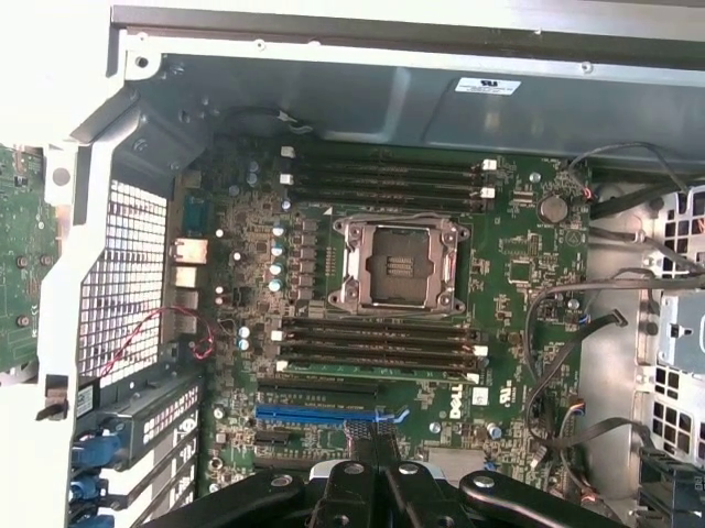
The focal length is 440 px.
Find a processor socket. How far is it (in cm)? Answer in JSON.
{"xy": [400, 257], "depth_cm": 32.9}
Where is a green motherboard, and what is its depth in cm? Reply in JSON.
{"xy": [28, 239], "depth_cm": 29.9}
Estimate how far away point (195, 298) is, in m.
0.318
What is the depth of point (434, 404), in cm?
33.1
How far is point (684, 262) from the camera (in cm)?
31.5
